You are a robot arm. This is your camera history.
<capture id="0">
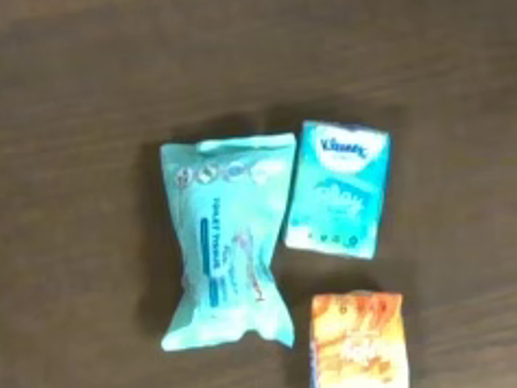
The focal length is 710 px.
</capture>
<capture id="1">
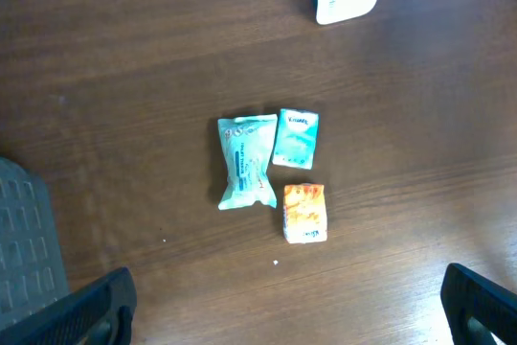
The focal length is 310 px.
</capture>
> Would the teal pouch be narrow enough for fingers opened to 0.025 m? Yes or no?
No.
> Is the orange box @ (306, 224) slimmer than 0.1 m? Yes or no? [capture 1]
Yes.
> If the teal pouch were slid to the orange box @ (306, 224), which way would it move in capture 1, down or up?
Down.
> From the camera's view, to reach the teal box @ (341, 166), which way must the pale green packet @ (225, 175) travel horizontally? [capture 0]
Right.
